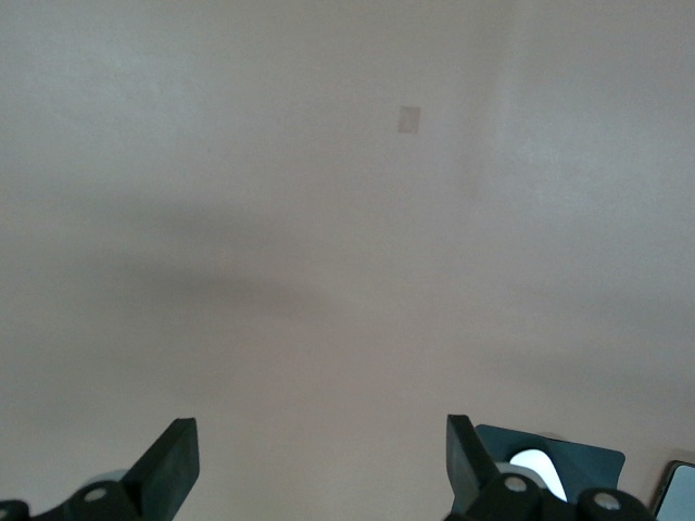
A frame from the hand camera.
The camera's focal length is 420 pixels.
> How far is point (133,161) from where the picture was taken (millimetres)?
Point (133,161) sits about 502 millimetres away.
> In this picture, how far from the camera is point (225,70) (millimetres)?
Point (225,70) sits about 477 millimetres away.
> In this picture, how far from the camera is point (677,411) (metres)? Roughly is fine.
It's 0.54 metres away.
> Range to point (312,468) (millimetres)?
Roughly 577 millimetres.
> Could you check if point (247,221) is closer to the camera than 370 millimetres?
No.
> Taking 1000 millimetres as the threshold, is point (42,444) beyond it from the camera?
No.
